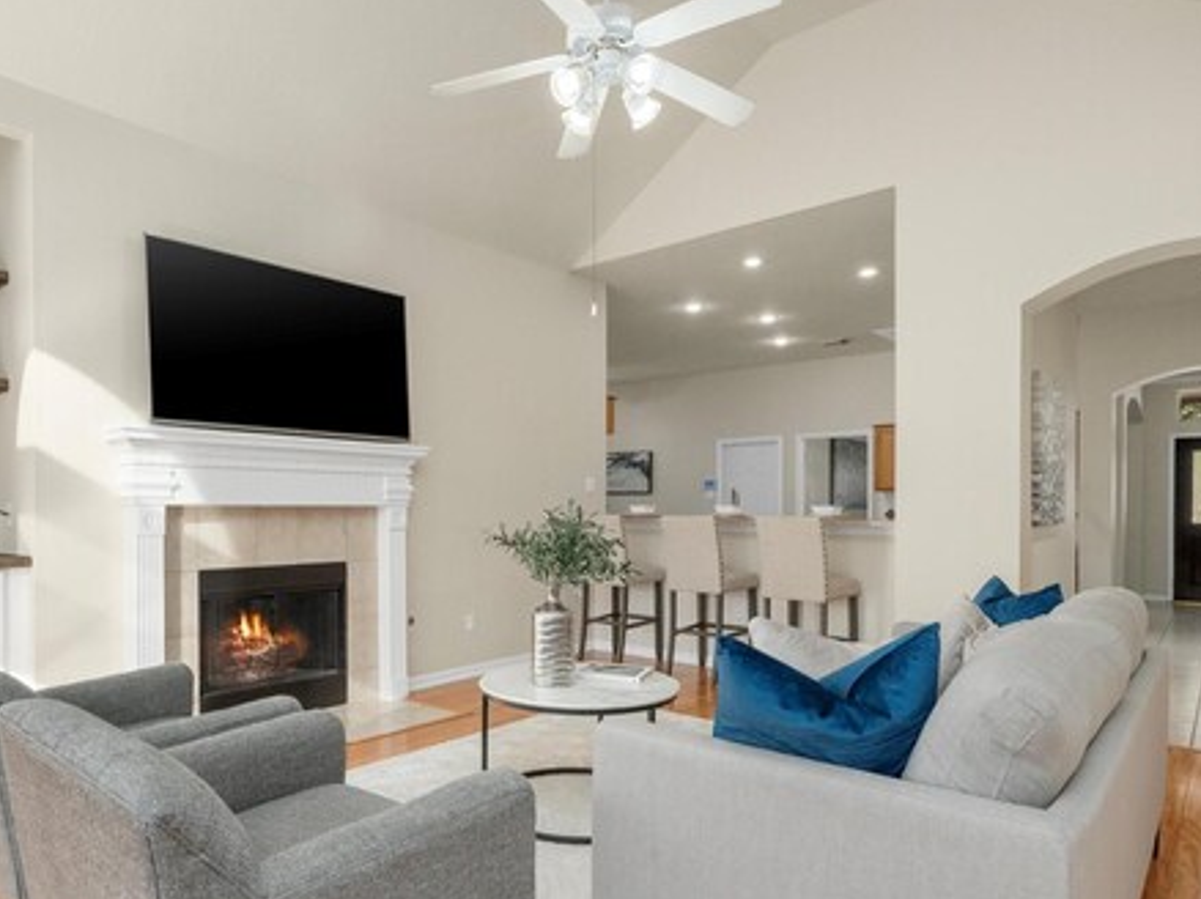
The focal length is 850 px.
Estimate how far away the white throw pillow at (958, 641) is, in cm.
234.8
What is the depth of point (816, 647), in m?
2.091
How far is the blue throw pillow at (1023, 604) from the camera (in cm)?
295.3
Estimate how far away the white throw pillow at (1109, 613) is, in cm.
249.0
